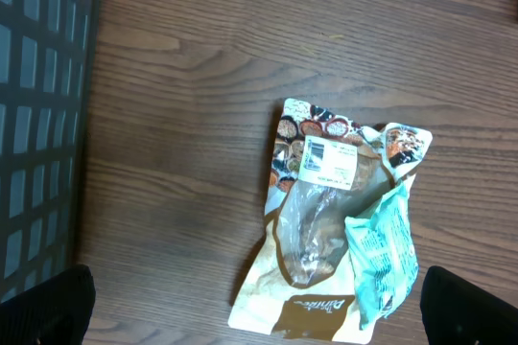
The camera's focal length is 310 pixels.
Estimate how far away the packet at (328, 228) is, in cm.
28.3
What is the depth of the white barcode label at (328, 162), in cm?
28.1
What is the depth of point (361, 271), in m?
0.288
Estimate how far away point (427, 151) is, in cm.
30.8
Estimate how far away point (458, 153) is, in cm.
30.9
